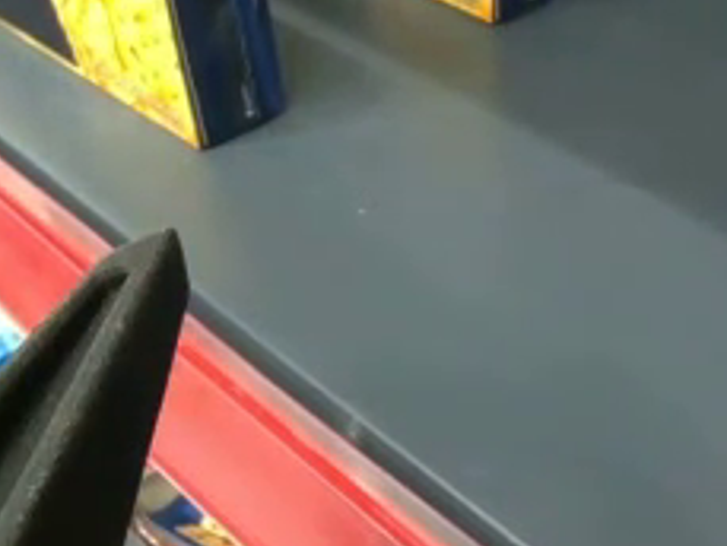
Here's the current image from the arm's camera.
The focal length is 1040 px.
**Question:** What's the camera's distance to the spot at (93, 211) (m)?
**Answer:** roughly 0.343 m

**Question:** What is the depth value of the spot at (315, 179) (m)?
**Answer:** roughly 0.343 m

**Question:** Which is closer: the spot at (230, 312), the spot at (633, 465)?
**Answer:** the spot at (633, 465)

